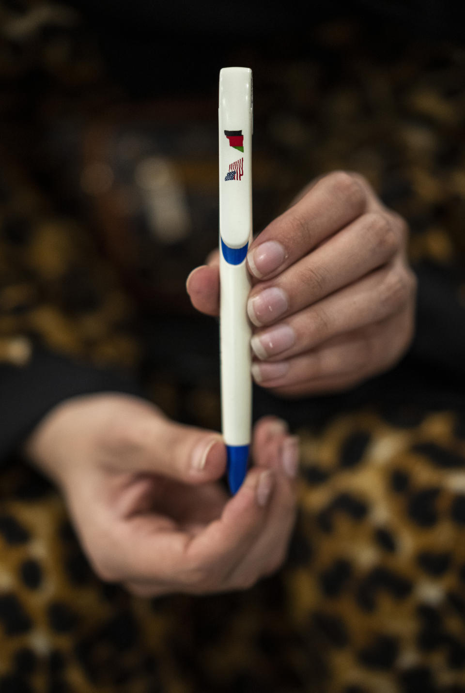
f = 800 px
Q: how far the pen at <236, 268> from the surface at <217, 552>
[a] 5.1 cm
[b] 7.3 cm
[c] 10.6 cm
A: [c] 10.6 cm
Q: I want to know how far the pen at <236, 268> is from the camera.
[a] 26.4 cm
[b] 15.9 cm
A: [a] 26.4 cm
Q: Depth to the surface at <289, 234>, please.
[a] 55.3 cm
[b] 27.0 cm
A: [b] 27.0 cm
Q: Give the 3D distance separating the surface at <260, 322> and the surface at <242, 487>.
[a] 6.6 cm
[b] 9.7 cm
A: [a] 6.6 cm
